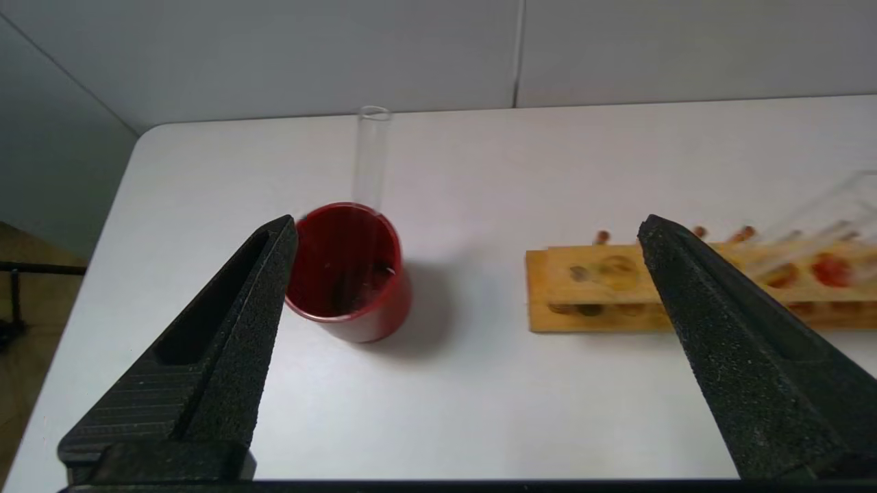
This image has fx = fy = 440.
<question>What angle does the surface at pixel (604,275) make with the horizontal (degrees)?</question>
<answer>4</answer>
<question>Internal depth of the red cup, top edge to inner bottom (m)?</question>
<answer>0.093</answer>
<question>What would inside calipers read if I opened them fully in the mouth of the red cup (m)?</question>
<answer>0.076</answer>
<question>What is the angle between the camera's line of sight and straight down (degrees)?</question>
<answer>25</answer>
